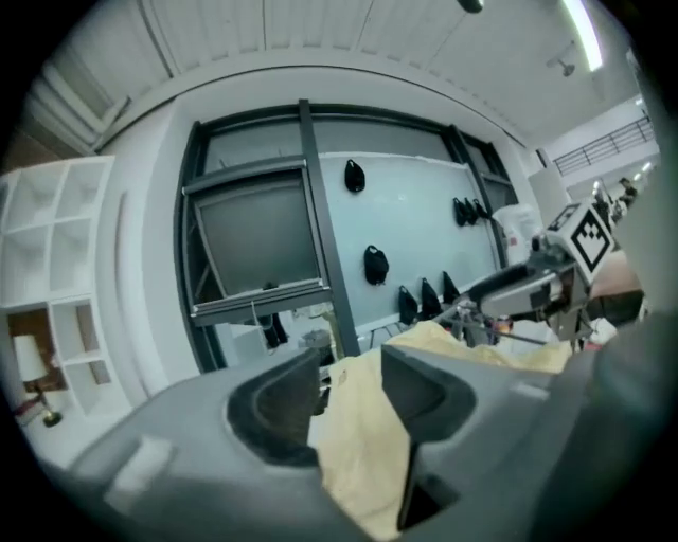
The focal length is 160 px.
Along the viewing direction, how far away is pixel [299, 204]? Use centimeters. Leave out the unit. 98.7
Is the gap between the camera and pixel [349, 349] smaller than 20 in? nope
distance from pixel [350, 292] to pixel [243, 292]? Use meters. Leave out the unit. 0.811
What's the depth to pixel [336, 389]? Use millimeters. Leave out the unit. 355
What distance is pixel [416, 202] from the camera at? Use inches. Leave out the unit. 44.0
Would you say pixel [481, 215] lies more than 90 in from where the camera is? nope
